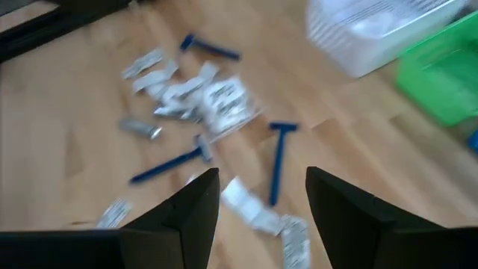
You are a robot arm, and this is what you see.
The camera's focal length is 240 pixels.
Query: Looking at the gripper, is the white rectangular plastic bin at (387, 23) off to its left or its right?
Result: Right.
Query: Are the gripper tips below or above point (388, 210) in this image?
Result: Above.
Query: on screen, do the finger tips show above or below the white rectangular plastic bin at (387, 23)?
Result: Below.
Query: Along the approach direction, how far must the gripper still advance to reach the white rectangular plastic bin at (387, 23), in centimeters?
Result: 34.4 cm.
